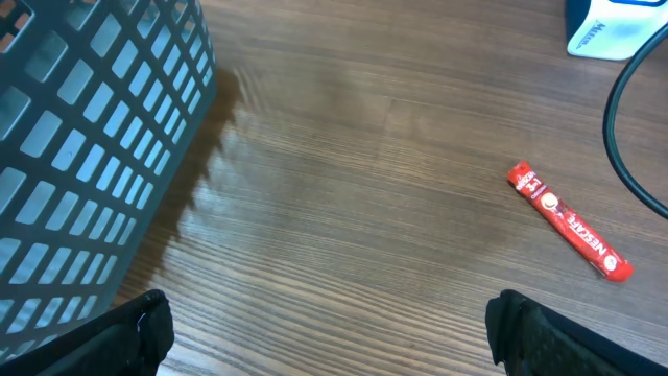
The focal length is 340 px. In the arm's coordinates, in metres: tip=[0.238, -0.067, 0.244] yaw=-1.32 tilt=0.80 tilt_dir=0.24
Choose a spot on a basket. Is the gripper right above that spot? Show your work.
Basket: at (108, 62)
Going straight down, the gripper lands at: (330, 309)
Gap right in the image ≈ -0.147 m
Gap up in the image ≈ 0.150 m
Image right, in the arm's axes = (cos(yaw), sin(yaw)) = (cos(-1.32), sin(-1.32)) = (0.248, -0.969)
Image up, in the arm's axes = (-sin(yaw), cos(yaw)) = (0.969, 0.248)
Move = gap right × image right + gap up × image up = -0.147 × (0.248, -0.969) + 0.150 × (0.969, 0.248) = (0.109, 0.180) m
New position = tip + move = (0.238, -0.067) + (0.109, 0.180) = (0.347, 0.113) m
Distance to move = √(0.109² + 0.180²) = 0.210 m
Lined up (within 0.02 m)? 0.210 ≥ 0.02, so no
